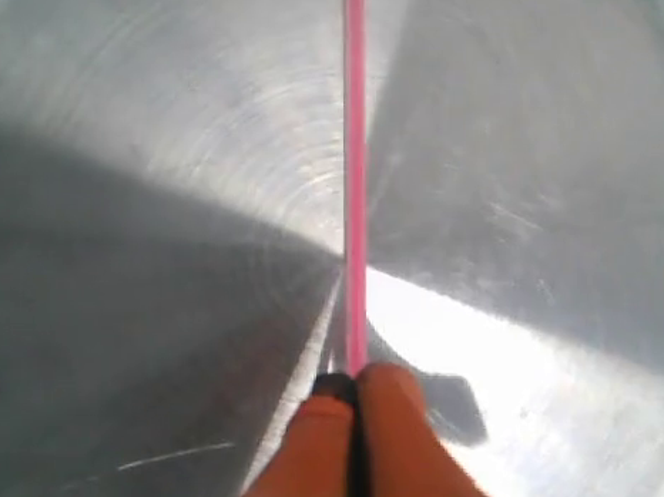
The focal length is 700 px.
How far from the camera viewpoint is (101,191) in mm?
174

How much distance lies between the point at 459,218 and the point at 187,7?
3.46 inches

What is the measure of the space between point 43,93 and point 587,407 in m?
0.161

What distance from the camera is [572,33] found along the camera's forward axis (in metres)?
0.189

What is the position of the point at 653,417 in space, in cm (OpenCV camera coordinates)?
(8.7, 4.6, 19.0)

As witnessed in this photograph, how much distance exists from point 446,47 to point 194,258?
0.282ft

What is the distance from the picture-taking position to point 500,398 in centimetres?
18.5

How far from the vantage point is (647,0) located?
191mm

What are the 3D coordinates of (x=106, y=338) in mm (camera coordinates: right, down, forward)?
(-55, 22, 173)

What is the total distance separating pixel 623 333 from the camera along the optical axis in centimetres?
19.0

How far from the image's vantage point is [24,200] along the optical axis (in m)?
0.172

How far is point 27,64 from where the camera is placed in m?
0.172

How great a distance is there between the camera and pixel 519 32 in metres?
0.187

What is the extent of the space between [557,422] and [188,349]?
98 millimetres

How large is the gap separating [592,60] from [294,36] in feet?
0.266

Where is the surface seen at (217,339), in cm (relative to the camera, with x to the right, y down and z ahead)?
(-2.9, 2.3, 17.6)

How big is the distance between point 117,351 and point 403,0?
0.115 m

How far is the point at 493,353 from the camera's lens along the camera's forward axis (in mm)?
185
